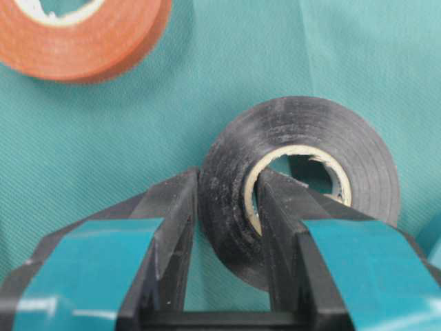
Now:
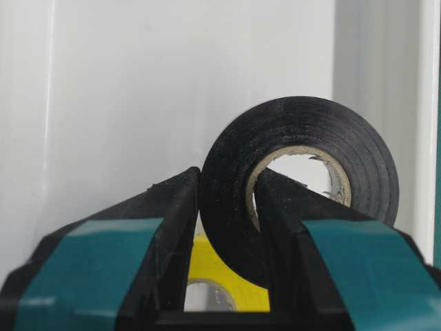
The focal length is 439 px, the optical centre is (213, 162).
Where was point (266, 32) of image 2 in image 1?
out of view
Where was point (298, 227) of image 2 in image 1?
on the gripper
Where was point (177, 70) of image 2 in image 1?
out of view
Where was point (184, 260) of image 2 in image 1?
on the gripper
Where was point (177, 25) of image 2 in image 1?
out of view
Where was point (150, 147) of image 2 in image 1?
out of view
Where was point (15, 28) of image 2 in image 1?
out of view
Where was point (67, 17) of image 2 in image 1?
out of view
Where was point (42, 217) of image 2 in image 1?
out of view
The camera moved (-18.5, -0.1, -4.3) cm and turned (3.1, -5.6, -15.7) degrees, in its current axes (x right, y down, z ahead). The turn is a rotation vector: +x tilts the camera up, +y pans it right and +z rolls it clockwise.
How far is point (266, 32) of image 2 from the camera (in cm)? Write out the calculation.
In image 1: out of view, so can't triangulate
Depth ≈ 23.8 cm
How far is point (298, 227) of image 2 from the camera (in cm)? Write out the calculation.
In image 1: it moves with the camera, so can't triangulate
Depth ≈ 9.2 cm
